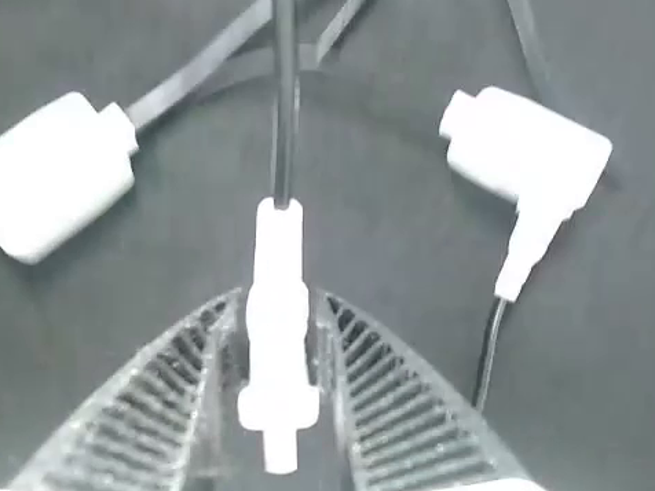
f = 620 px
- depth at the white block-shaped socket near (47, 176): 0.206 metres
- depth at the slim white two-prong plug near (277, 362): 0.120 metres
- depth at point (299, 138): 0.241 metres
- depth at the angled white plug near (526, 156): 0.224 metres
